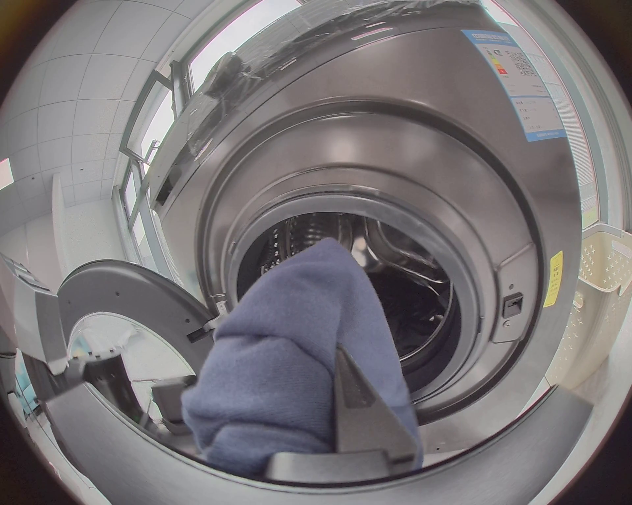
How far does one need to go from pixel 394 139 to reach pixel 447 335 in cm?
24.3

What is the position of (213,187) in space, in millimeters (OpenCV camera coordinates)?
(-131, -82, 188)

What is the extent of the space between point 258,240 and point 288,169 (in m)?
0.094

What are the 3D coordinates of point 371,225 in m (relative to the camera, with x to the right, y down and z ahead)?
(0.135, -0.065, 0.410)

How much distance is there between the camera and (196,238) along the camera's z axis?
234 millimetres

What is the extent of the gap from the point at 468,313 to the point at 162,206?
1.587 feet

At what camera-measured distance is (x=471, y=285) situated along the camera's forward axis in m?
0.115

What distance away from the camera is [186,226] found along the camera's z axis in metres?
0.237

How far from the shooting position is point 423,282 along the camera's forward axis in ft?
1.319

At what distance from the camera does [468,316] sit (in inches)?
4.74

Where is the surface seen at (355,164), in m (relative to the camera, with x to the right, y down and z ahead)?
(0.031, -0.071, 0.128)

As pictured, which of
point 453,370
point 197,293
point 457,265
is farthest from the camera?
point 197,293

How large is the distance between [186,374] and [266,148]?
1.151 ft

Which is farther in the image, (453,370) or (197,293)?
(197,293)

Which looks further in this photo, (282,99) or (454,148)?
(282,99)

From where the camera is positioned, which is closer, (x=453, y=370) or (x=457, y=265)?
(x=457, y=265)

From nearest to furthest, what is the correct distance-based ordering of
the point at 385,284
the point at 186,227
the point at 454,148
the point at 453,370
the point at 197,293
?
1. the point at 454,148
2. the point at 453,370
3. the point at 186,227
4. the point at 197,293
5. the point at 385,284

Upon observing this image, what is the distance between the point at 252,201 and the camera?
177 mm

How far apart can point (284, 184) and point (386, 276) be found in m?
0.377

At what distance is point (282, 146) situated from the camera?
0.142m

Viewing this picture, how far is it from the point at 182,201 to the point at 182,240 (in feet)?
0.243

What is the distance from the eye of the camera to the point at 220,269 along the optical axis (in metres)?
0.236

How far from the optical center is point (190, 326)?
21.6cm
